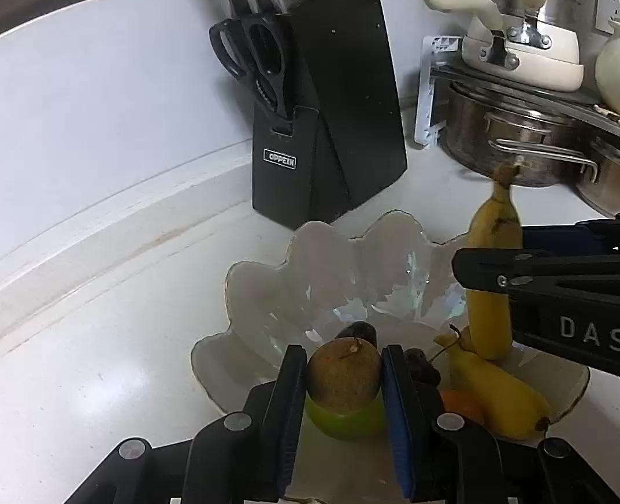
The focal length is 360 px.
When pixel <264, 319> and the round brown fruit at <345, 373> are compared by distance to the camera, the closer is the round brown fruit at <345, 373>.
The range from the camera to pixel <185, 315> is 0.264 m.
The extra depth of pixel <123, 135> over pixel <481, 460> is 0.223 m.
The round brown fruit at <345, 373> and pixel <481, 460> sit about 0.054 m from each other.
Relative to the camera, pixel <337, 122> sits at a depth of 0.284 m.
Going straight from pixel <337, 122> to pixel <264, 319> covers 0.175 m.
